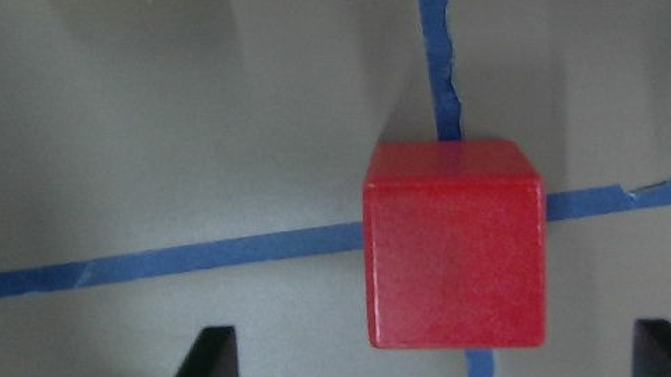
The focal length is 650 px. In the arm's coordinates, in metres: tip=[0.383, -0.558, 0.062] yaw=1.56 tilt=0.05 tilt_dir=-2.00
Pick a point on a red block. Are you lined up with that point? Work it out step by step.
Red block: pixel (454, 243)
Going straight down, the gripper lands at: (429, 308)
Gap right in the picture ≈ 0.008 m
Gap up in the picture ≈ 0.018 m
Picture right, in the arm's axes = (cos(yaw), sin(yaw)) = (cos(1.56), sin(1.56)) = (0.011, 1.000)
Picture up, in the arm's axes = (-sin(yaw), cos(yaw)) = (-1.000, 0.011)
Move = gap right × picture right + gap up × picture up = 0.008 × (0.011, 1.000) + 0.018 × (-1.000, 0.011) = (-0.018, 0.008) m
New position = tip + move = (0.383, -0.558) + (-0.018, 0.008) = (0.365, -0.550) m
Length of the move = √((-0.018)² + 0.008²) = 0.01970 m
Lined up (within 0.02 m)? 0.01970 < 0.02, so yes
